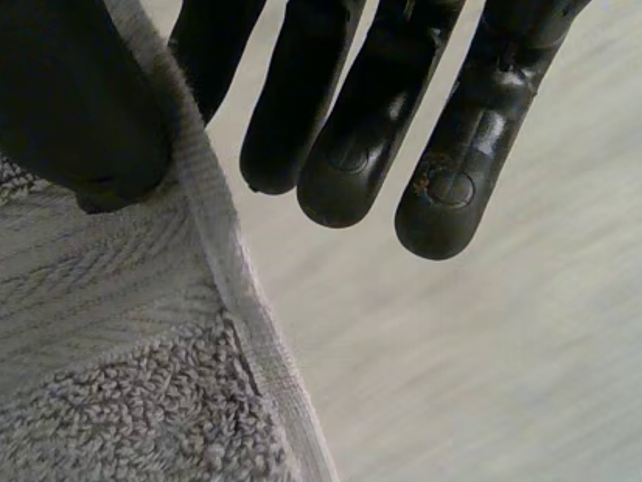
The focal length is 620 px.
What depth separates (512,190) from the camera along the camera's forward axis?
1.795 feet

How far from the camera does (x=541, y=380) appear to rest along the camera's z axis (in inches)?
22.43

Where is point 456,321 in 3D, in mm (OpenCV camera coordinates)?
(118, 71, 561)

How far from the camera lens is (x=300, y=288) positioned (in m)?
0.552

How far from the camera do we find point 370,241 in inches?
21.59

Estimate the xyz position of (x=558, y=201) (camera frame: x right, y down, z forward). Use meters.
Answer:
(0.201, -0.034, 0.549)

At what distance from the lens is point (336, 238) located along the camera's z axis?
0.548m

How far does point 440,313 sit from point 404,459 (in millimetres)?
141

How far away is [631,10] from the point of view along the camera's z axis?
0.531 meters

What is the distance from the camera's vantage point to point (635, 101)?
541mm

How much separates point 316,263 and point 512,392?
211 millimetres

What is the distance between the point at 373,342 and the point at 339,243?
0.096 metres

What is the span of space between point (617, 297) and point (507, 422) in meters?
0.145

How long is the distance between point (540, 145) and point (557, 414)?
24.0 cm

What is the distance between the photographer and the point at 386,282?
553mm

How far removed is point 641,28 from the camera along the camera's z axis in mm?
534

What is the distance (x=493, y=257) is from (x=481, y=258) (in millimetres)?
11

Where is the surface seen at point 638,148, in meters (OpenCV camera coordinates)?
(0.264, -0.078, 0.546)
